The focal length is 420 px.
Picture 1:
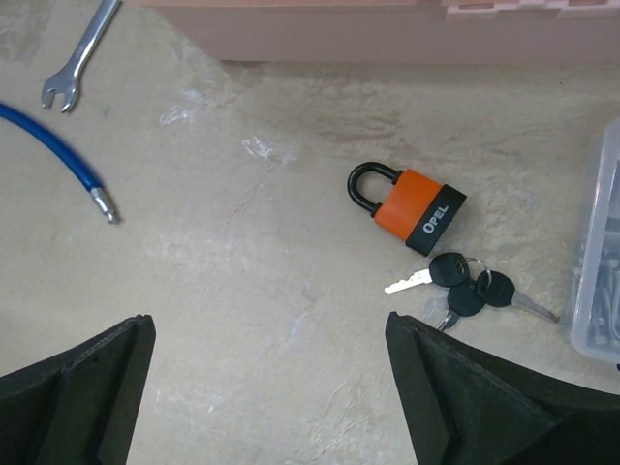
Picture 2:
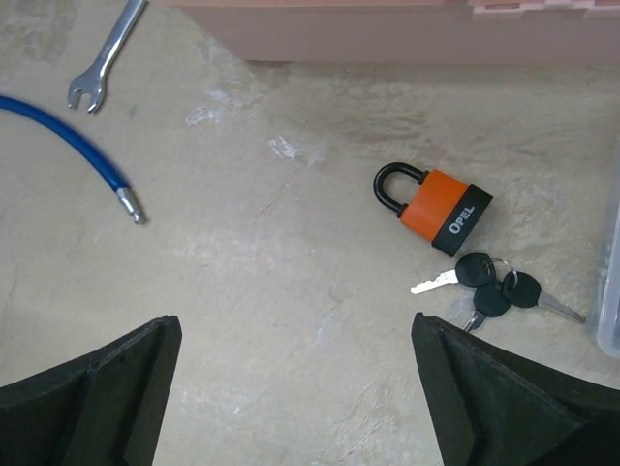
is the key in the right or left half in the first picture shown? Right
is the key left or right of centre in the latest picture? Right
